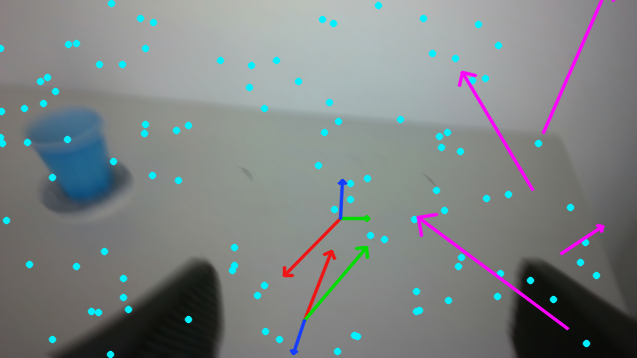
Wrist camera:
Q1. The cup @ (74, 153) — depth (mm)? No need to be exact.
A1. That's 462 millimetres.

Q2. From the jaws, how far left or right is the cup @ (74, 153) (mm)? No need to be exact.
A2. That's 263 millimetres left.

